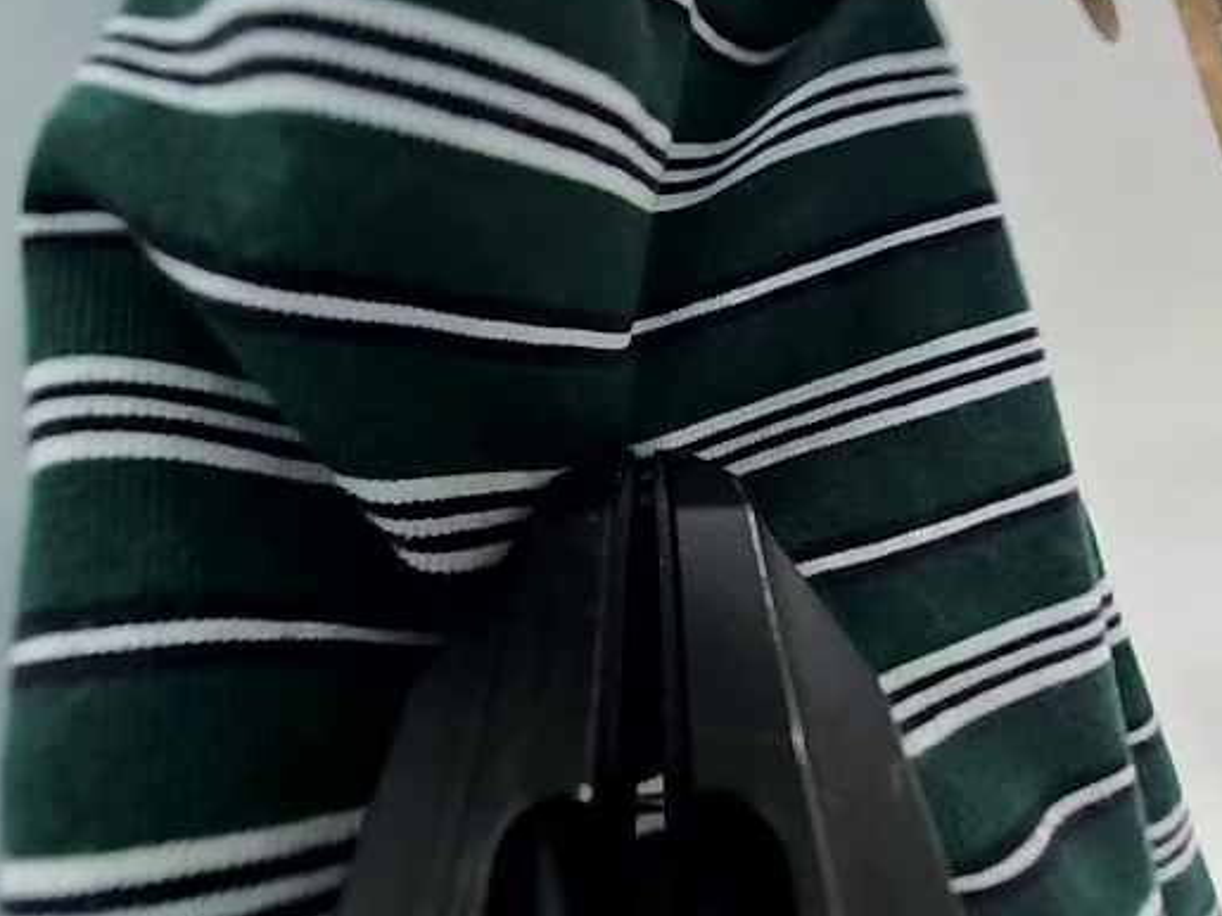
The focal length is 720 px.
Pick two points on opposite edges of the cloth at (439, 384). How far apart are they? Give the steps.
Actual size ≈ 12.9 cm
Opposite edges: (27, 384), (1047, 384)
Apparent size = 1047 − 27 = 1020 px
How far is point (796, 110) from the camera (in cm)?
11.4
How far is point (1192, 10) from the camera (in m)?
0.38
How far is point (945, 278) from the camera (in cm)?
11.1
